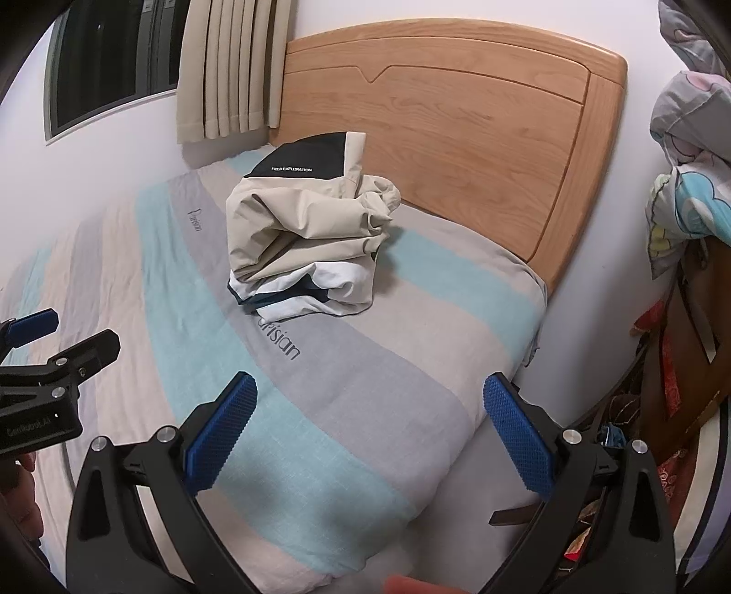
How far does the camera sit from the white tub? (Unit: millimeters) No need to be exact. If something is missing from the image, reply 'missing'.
missing
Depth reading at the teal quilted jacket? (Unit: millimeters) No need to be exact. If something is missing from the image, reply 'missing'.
missing
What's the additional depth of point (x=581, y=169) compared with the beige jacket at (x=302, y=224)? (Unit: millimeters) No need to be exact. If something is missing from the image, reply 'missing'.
~64mm
